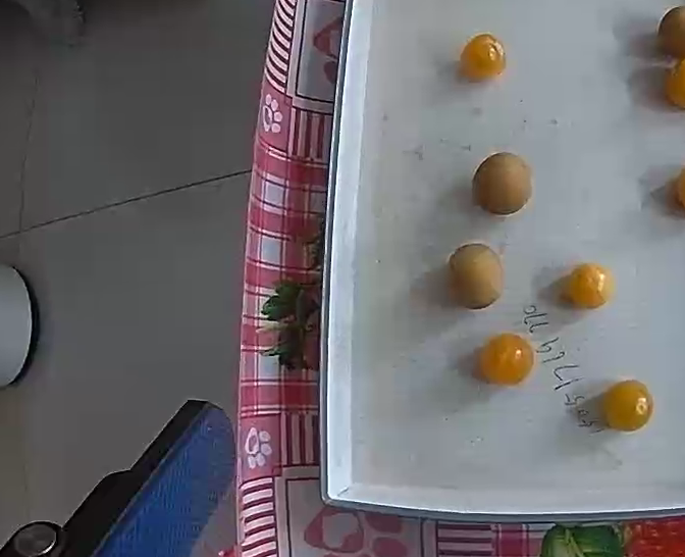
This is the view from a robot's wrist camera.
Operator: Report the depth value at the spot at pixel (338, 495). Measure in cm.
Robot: about 26.4 centimeters
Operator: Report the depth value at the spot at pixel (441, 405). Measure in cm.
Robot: about 27.5 centimeters
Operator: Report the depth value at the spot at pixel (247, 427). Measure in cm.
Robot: about 26.8 centimeters
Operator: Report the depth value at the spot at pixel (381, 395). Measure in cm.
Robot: about 28.6 centimeters
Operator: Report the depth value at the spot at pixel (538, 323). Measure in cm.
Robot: about 26.4 centimeters
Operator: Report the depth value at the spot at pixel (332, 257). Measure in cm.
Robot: about 27.4 centimeters
